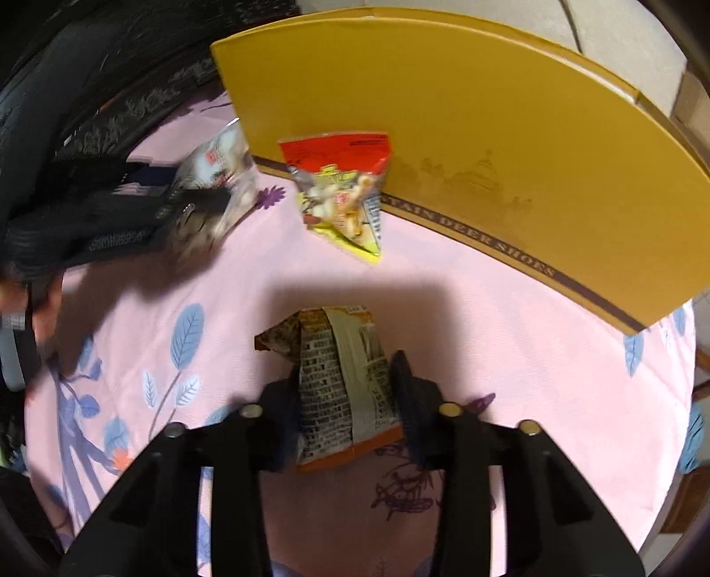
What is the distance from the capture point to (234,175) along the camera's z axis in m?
0.162

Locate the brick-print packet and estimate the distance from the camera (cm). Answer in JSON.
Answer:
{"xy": [344, 382], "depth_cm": 9.7}

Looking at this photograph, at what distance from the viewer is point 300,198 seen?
0.177 meters

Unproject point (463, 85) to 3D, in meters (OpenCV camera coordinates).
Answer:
(0.042, -0.077, 0.074)

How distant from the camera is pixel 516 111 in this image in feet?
0.231

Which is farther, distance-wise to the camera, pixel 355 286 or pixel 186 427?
pixel 355 286

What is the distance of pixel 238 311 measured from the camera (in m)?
0.147

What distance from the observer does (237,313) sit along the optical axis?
14.7cm

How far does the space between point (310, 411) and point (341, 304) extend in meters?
0.064

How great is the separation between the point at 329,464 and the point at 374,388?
36 millimetres

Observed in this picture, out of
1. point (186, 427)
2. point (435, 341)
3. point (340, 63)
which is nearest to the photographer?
point (186, 427)

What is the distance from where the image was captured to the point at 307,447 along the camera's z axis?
0.295ft

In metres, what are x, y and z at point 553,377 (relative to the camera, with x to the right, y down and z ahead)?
(0.108, 0.047, 0.112)

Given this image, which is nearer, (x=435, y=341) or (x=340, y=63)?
(x=340, y=63)

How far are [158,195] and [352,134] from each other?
0.342ft

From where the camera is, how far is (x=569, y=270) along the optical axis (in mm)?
113

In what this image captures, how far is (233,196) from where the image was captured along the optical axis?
0.531 feet
